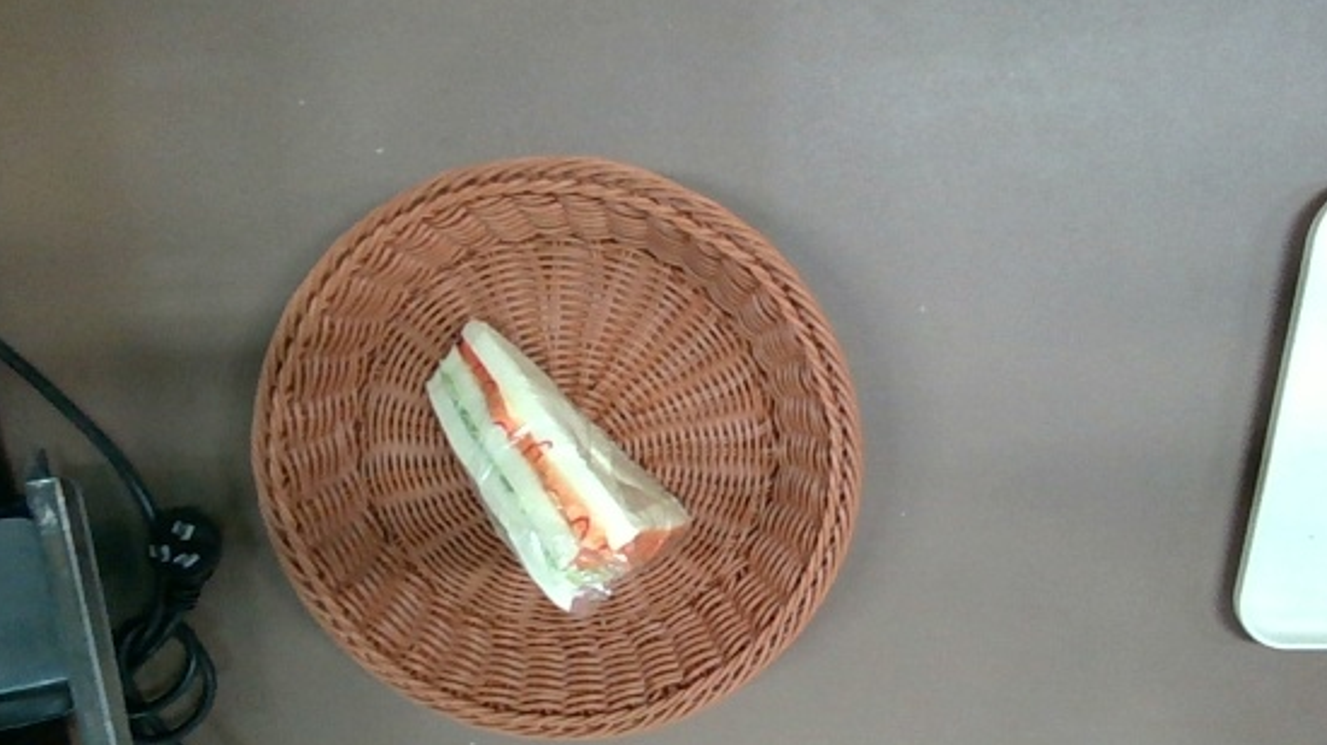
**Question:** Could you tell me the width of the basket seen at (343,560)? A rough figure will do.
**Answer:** 291 mm

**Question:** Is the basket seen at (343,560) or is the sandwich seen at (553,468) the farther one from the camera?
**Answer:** the basket

